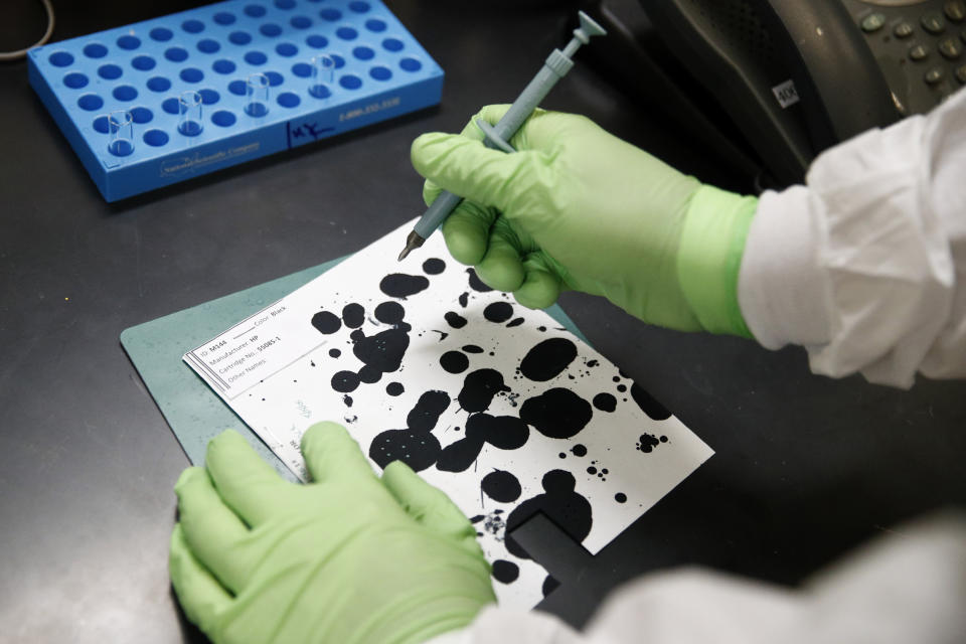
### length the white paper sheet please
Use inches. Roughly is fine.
around 9 inches

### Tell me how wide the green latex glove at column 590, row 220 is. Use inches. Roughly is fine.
around 3 inches

